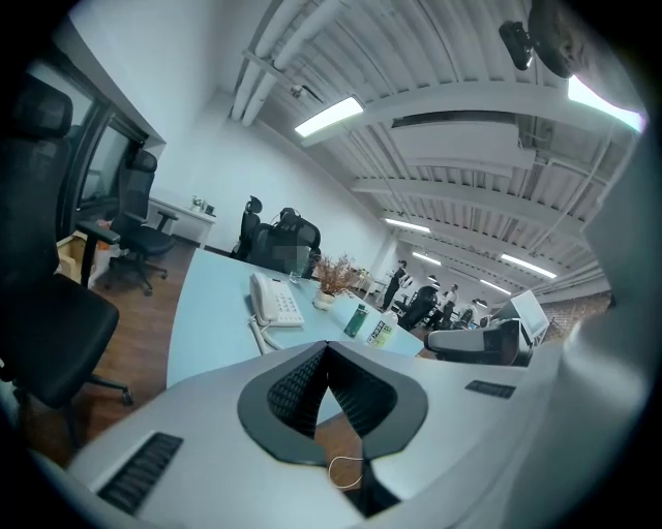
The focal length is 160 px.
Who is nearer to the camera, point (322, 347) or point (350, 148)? point (322, 347)
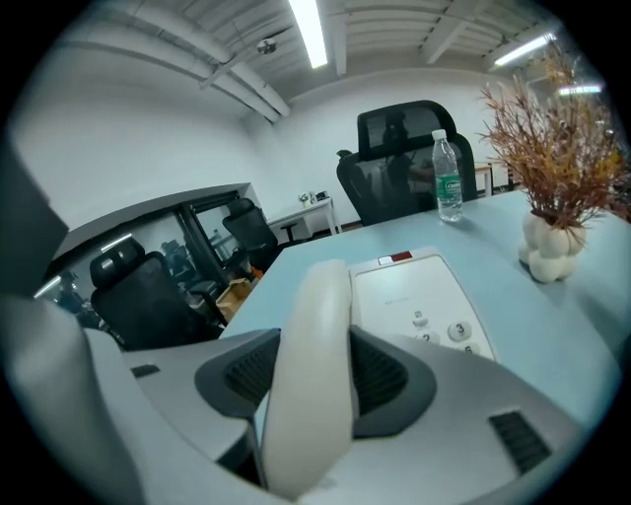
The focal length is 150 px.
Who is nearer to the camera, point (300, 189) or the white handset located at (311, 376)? the white handset located at (311, 376)
